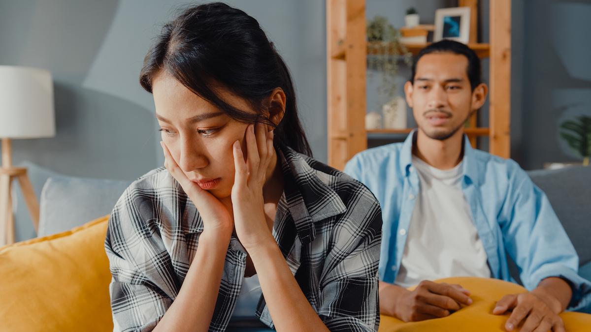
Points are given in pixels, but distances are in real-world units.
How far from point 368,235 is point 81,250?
82cm

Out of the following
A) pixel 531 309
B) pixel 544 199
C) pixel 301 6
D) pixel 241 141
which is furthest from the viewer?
pixel 301 6

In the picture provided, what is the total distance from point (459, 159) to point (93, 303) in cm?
140

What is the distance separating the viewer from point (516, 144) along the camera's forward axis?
3053 millimetres

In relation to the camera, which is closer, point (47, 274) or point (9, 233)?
point (47, 274)

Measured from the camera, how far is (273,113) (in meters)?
0.92

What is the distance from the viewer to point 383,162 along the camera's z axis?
1675 millimetres

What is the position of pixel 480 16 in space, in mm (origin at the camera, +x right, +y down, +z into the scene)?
(1348, -1091, 2980)

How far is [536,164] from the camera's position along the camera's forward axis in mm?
3039

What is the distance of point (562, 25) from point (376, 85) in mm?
1423

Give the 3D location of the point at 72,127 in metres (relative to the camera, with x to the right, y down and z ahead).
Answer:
(-1.47, -0.25, 2.70)

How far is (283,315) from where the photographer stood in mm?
801

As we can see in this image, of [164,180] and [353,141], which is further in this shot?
[353,141]

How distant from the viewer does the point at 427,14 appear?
2996 mm

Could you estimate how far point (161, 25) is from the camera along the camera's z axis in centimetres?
96

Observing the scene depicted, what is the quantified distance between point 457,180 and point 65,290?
1384 millimetres

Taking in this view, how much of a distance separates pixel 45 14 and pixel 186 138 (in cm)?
250

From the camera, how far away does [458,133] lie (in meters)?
1.63

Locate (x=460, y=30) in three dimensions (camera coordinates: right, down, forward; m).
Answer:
(1.14, -0.94, 2.83)

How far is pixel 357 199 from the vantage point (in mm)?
966

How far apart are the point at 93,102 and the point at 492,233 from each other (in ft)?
8.14

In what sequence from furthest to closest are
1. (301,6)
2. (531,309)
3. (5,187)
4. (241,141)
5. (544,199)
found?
(301,6) → (5,187) → (544,199) → (531,309) → (241,141)

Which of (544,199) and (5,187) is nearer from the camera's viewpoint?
(544,199)
